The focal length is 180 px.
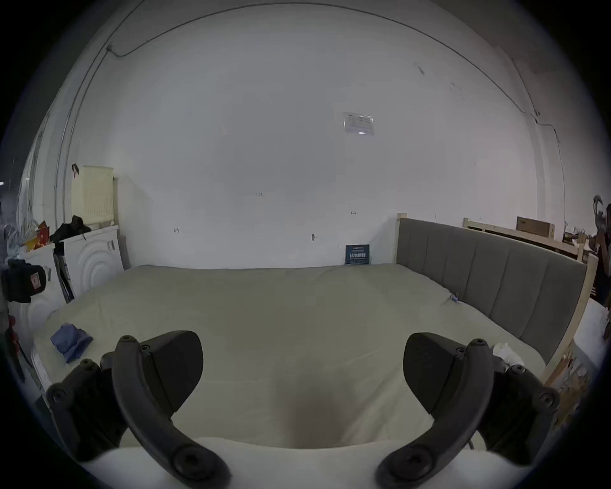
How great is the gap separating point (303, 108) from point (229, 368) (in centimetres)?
137.2

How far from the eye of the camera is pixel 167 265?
111.5cm

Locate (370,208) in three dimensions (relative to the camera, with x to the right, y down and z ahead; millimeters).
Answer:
(443, -246, 1162)

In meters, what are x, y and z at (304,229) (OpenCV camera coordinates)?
(-0.011, -0.102, 1.153)

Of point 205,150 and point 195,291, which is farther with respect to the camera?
point 205,150

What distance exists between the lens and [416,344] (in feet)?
0.237

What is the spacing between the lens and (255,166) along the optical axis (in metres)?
1.041

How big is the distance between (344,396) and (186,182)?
4.501 feet

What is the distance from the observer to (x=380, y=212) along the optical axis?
1173 millimetres

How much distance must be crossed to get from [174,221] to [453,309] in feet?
5.366

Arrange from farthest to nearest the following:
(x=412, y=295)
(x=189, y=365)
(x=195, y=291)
1. (x=195, y=291)
2. (x=412, y=295)
3. (x=189, y=365)

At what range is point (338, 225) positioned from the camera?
45.96 inches

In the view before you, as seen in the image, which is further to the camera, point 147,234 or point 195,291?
point 147,234

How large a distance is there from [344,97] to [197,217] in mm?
1312

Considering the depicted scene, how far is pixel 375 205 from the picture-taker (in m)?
1.160

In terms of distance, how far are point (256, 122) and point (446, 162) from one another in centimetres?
154.4

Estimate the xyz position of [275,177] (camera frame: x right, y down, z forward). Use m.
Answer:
(-0.191, -0.421, 1.069)

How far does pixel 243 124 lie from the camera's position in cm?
96.8

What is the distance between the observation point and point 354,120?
3.355 ft

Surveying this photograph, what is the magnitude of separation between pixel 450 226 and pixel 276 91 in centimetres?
132.2

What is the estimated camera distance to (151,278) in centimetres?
85.1

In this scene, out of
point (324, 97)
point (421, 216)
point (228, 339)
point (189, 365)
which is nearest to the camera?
point (189, 365)

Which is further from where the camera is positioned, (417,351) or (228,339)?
(228,339)
